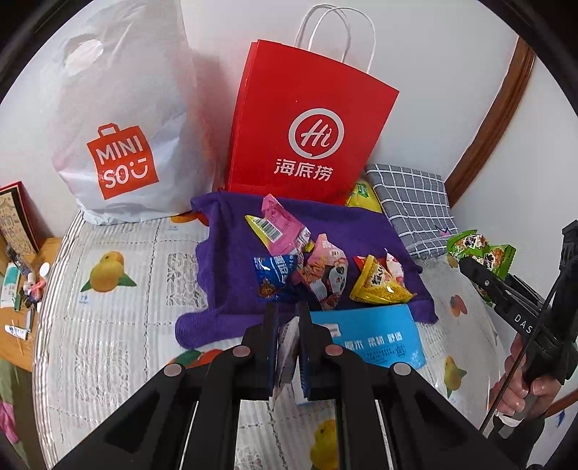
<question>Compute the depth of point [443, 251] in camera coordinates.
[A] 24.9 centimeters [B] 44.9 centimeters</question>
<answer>B</answer>
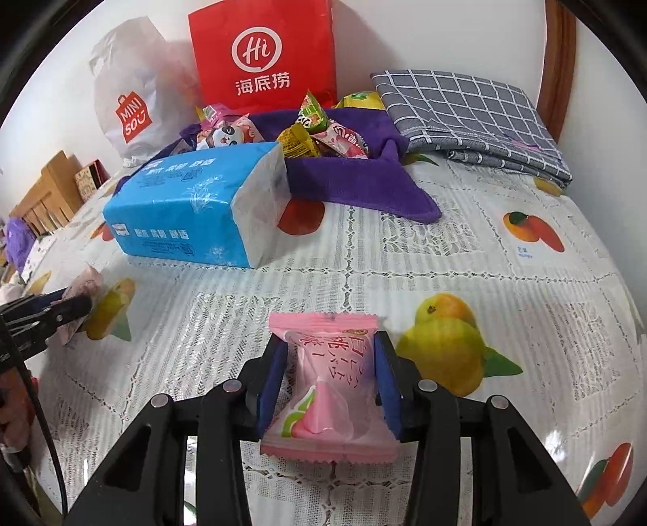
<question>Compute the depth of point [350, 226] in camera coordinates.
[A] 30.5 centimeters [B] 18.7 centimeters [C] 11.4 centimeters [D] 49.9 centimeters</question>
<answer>B</answer>
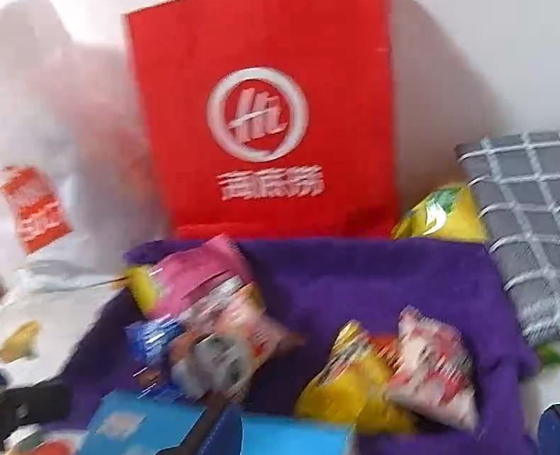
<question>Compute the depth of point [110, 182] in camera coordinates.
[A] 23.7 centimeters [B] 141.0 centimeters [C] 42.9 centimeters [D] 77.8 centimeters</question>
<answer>C</answer>
